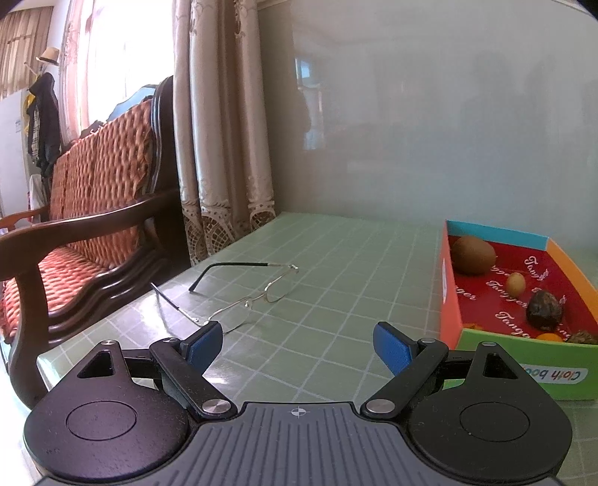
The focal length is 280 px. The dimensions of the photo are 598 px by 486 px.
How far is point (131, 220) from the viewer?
0.536m

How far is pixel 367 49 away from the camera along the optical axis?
42.4cm

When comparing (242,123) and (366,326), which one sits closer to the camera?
(366,326)

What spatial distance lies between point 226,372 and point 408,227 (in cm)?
39.7

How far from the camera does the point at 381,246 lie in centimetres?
40.4

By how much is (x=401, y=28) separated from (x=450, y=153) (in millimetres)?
268

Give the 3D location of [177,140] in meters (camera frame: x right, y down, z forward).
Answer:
(-0.256, -0.251, 0.518)

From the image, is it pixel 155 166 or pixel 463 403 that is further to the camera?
pixel 155 166

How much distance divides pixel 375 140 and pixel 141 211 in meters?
0.523

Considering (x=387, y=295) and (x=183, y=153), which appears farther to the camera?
(x=183, y=153)

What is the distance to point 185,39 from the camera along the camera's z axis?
0.424 m

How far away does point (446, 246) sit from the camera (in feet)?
0.836

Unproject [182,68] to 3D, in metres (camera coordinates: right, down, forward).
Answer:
(-0.245, -0.400, 0.452)

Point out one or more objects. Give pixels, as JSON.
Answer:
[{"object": "orange fruit", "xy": [550, 336]}]

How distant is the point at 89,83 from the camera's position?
1089mm

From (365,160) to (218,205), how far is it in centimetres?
31.3

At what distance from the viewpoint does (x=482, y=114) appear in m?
0.374

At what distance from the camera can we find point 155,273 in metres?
0.648
